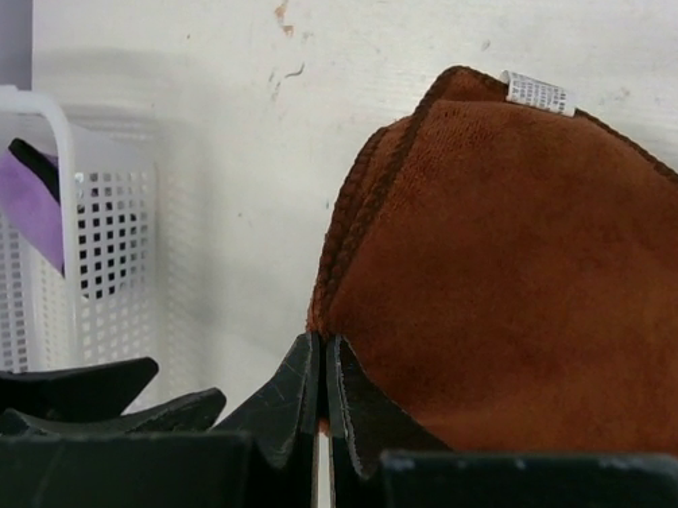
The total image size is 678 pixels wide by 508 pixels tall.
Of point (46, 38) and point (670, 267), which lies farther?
point (46, 38)

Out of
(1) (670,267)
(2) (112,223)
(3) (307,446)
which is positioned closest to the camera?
(3) (307,446)

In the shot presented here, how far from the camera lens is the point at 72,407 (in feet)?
0.95

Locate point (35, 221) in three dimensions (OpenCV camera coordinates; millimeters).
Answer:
(-257, -27, 443)

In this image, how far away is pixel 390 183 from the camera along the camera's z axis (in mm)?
167

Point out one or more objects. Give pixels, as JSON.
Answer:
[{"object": "white tag", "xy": [537, 90]}]

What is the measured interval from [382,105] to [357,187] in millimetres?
180

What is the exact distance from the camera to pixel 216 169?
0.40m

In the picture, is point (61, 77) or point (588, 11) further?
point (61, 77)

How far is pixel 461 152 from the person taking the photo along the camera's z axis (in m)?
0.18

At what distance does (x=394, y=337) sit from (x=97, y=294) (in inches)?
11.40

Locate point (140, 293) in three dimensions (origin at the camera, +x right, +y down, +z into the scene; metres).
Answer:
(-0.163, 0.032, 0.432)

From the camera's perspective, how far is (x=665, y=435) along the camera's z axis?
222mm

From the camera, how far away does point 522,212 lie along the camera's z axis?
0.20m

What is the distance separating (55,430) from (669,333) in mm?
251

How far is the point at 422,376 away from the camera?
174 mm

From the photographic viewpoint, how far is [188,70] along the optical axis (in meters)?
0.41

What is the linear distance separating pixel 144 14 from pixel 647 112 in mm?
364
